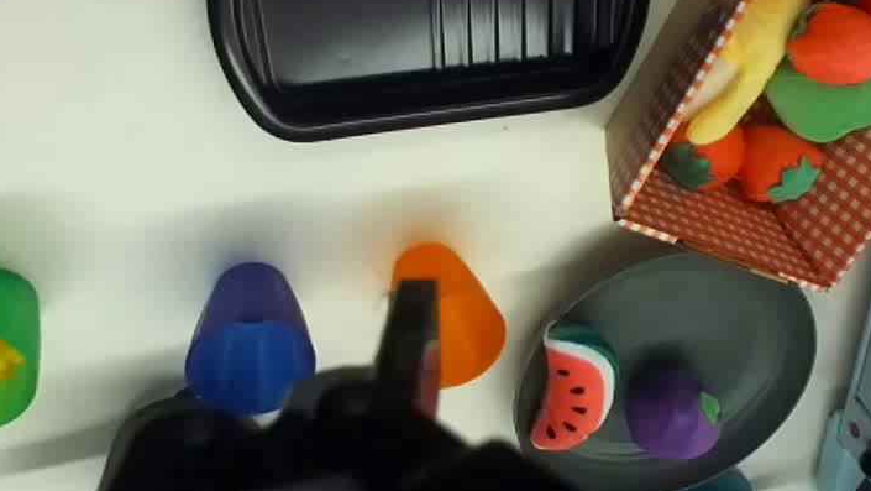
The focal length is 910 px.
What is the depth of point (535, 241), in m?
0.657
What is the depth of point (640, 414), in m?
0.717
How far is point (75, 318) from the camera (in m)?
0.604
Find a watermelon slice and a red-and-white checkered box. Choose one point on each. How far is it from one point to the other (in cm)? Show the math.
Watermelon slice: at (580, 360), depth ≈ 64.6 cm
Red-and-white checkered box: at (799, 239), depth ≈ 63.2 cm
Offset in the image plane ≈ 17.5 cm
Depth offset = 64.6 - 63.2 = 1.4 cm
Distance = sqrt(offset in the image plane^2 + depth offset^2) = sqrt(17.5^2 + 1.4^2) = 17.6 cm
